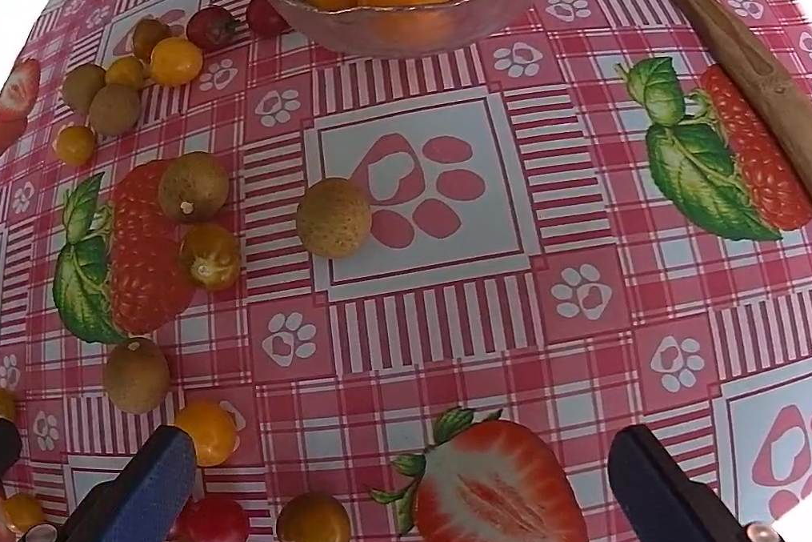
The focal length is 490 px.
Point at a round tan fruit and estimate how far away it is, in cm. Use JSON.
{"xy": [334, 211], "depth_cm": 14.6}
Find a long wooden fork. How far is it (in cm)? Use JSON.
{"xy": [792, 110], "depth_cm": 14.2}
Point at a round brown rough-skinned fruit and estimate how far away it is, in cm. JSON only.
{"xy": [196, 182], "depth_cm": 15.9}
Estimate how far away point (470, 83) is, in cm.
17.5
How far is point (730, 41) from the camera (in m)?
0.153
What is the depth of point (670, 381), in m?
0.140
